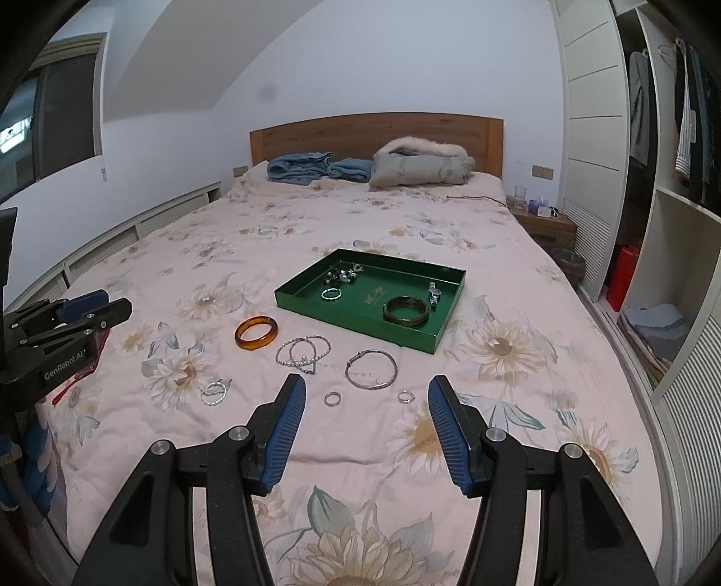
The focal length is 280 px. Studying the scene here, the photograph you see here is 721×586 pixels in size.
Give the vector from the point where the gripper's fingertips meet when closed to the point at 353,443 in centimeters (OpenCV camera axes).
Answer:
(-1.5, 10.9, 14.4)

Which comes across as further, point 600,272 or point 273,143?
point 273,143

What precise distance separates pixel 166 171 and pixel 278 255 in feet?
5.74

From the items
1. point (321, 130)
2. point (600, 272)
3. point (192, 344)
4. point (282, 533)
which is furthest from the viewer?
point (321, 130)

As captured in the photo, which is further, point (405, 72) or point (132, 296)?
point (405, 72)

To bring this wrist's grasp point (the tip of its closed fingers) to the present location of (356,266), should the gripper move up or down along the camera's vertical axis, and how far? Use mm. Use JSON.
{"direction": "up", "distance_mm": 126}

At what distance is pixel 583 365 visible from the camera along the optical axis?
1.045 ft

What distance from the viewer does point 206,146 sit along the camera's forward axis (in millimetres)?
1810

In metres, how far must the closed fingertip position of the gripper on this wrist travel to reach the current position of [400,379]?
0.23

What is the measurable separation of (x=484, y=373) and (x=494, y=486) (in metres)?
0.31

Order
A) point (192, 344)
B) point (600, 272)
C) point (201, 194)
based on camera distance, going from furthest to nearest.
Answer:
1. point (201, 194)
2. point (600, 272)
3. point (192, 344)

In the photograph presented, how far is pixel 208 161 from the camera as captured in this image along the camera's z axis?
190.5cm

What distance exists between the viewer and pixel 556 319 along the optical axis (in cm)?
41.6

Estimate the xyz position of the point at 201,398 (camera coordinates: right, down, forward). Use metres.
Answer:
(-0.226, 0.125, 0.318)

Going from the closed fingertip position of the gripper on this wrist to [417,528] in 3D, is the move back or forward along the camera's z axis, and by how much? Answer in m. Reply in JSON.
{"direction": "forward", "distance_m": 0.060}

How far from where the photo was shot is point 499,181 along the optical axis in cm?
135.2

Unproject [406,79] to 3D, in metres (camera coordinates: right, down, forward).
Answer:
(0.264, -1.517, 1.374)

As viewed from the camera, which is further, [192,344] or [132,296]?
[132,296]

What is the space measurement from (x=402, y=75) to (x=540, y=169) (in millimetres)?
1138

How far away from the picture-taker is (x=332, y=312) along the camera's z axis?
1.437 feet

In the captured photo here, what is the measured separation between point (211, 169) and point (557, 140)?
277.2 cm

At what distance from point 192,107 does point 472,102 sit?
7.064ft

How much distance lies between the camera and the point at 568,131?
4.014ft

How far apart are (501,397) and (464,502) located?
0.14m

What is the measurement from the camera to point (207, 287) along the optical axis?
0.58 m

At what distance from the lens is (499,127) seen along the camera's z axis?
1.37m

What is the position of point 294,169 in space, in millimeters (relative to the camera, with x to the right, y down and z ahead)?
(-448, -855, 1532)
